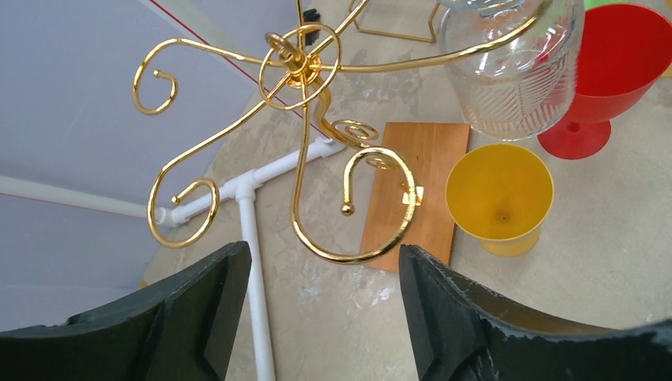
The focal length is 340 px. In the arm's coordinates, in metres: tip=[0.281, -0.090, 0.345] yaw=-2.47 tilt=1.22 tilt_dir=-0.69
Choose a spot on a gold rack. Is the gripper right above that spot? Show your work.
Gold rack: at (302, 63)
Spot straight below the gripper: (458, 289)
Gap right in the image ≈ -0.020 m
Gap up in the image ≈ 0.109 m
Image right, in the arm's axes = (cos(yaw), sin(yaw)) = (cos(-2.47), sin(-2.47)) = (-0.783, -0.622)
Image up, in the arm's axes = (-sin(yaw), cos(yaw)) = (0.622, -0.783)
Move = gap right * image right + gap up * image up = -0.020 * (-0.783, -0.622) + 0.109 * (0.622, -0.783) = (0.083, -0.073) m
Target = tip + move = (0.281, -0.090) + (0.083, -0.073) = (0.364, -0.163) m
Distance to move = sqrt(0.083^2 + (-0.073)^2) = 0.111 m
Lined up (within 0.02 m)? 0.111 >= 0.02, so no
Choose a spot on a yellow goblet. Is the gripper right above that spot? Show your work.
Yellow goblet: at (500, 180)
Spot straight below the gripper: (458, 289)
Gap right in the image ≈ 0.067 m
Gap up in the image ≈ 0.096 m
Image right, in the arm's axes = (cos(yaw), sin(yaw)) = (cos(-2.47), sin(-2.47)) = (-0.783, -0.622)
Image up, in the arm's axes = (-sin(yaw), cos(yaw)) = (0.622, -0.783)
Move = gap right * image right + gap up * image up = 0.067 * (-0.783, -0.622) + 0.096 * (0.622, -0.783) = (0.007, -0.117) m
Target = tip + move = (0.281, -0.090) + (0.007, -0.117) = (0.288, -0.207) m
Distance to move = sqrt(0.007^2 + (-0.117)^2) = 0.117 m
Lined up (within 0.02 m)? 0.117 >= 0.02, so no
